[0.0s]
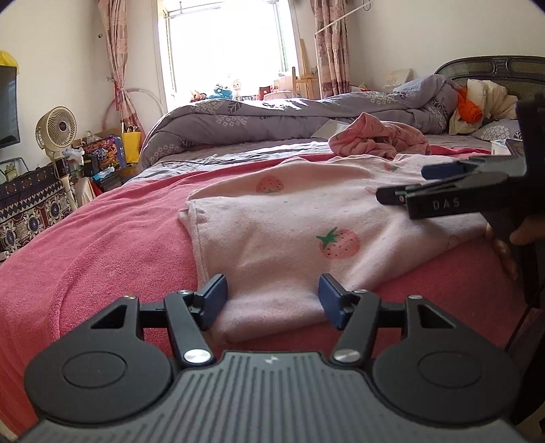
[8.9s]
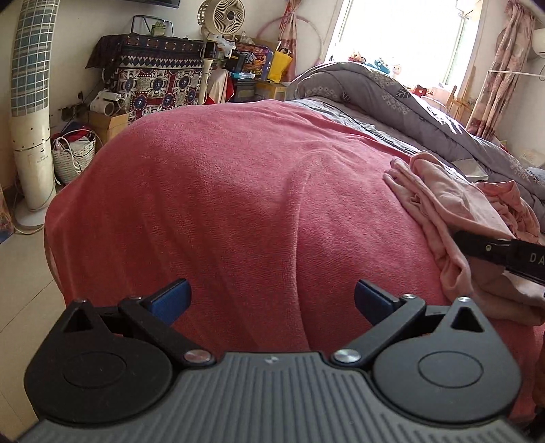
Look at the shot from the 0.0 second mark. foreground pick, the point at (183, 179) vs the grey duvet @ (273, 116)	the point at (183, 179)
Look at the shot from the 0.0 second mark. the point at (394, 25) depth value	160.3cm
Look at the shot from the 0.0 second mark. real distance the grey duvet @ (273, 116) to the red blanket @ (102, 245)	100.3cm
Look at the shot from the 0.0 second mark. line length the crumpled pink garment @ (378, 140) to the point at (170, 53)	320.2cm
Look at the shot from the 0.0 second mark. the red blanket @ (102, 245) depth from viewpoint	22.7cm
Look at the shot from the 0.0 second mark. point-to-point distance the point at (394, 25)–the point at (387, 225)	250.2cm
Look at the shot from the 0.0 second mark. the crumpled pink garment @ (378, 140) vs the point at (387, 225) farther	the crumpled pink garment @ (378, 140)
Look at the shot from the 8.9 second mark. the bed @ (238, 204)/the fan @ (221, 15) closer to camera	the bed
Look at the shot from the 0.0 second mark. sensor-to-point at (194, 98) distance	277.6cm
